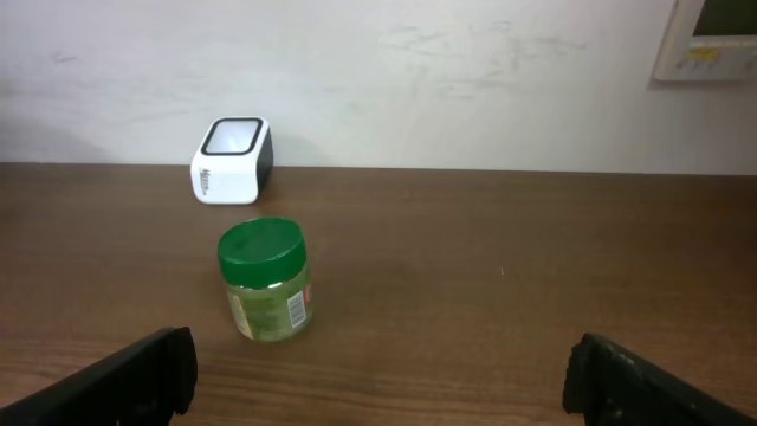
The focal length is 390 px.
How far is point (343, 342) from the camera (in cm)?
31.5
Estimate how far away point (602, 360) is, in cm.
8.0
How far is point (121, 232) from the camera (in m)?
0.471
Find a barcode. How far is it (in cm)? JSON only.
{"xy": [296, 302], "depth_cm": 30.3}
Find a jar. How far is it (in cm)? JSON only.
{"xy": [261, 246], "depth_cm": 29.0}
